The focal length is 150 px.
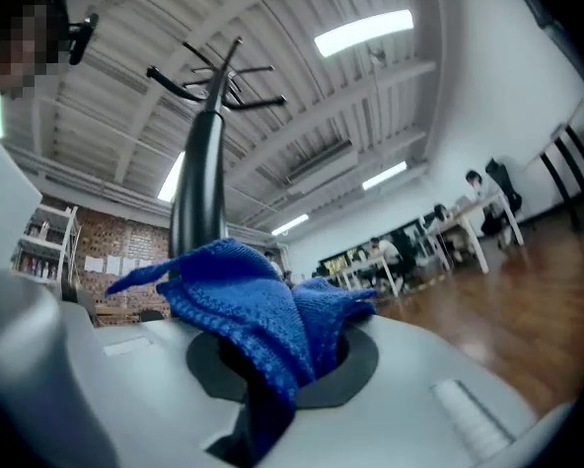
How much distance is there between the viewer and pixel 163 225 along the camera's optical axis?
8.233 ft

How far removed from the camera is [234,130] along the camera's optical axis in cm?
192.9

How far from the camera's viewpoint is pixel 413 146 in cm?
308.5

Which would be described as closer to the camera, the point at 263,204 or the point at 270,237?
the point at 263,204

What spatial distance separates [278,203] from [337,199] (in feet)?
7.075

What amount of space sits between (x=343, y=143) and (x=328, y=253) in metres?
3.500

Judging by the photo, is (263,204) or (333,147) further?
(263,204)

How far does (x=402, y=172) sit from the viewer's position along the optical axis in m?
3.614

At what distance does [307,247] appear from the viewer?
5386 mm

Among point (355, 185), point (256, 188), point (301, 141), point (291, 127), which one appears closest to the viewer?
point (291, 127)

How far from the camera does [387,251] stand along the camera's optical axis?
2481 mm

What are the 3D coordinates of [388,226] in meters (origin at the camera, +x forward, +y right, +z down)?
(4.226, 2.996, -0.203)

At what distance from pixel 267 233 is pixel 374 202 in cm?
358.8

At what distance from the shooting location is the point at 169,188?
1.789 metres

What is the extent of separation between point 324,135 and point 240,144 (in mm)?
1540

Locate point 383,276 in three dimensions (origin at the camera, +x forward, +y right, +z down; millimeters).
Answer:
(2734, 1841, 881)

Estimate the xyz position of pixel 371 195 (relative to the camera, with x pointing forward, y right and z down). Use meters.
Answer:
(4.094, 2.377, -1.141)

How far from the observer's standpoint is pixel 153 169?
1.924m

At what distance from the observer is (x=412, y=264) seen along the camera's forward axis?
2373 millimetres

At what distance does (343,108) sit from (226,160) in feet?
6.992

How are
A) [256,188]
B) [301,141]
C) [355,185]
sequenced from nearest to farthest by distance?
[301,141] < [256,188] < [355,185]

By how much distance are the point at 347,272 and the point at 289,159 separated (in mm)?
2450

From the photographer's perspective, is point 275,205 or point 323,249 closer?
point 275,205
